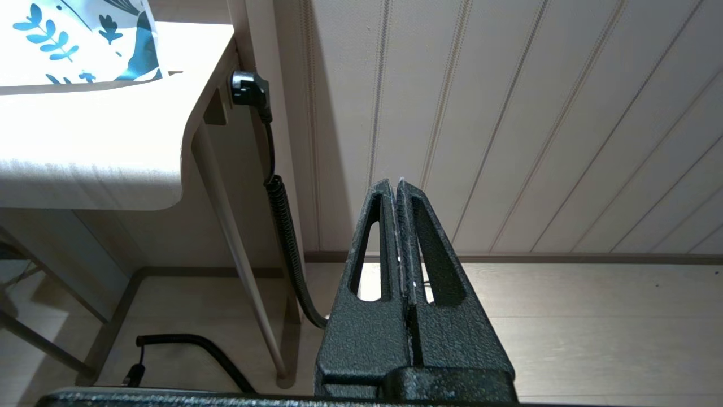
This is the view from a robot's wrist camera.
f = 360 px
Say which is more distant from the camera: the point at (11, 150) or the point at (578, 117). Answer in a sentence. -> It would be the point at (578, 117).
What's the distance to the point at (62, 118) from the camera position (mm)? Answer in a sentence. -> It's about 265 mm away.
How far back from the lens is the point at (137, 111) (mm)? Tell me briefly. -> Depth: 272 mm.
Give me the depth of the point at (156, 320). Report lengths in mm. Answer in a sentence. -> I'd say 957 mm.
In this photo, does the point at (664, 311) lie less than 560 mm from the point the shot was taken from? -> Nope.
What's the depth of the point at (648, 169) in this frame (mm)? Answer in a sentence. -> It's about 840 mm away.
